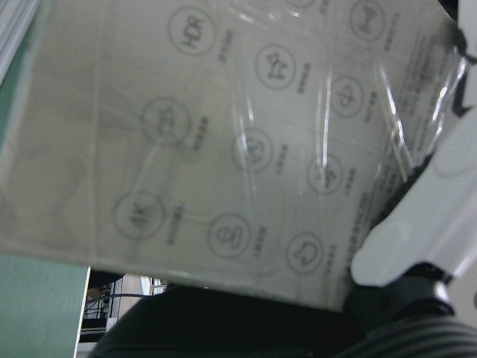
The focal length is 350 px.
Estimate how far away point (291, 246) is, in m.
0.088
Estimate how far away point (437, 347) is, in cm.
8.1
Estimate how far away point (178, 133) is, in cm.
7.9
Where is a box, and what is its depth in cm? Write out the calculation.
Position in the image: (223, 149)
Edge pixels: (18, 90), (421, 162)
Apparent span = √((421 − 18)² + (162 − 90)²) = 409 px
Physical span ≈ 10.4 cm
Depth = focal length × physical span ÷ apparent span = 350 × 10.4 ÷ 409 = 8.9 cm
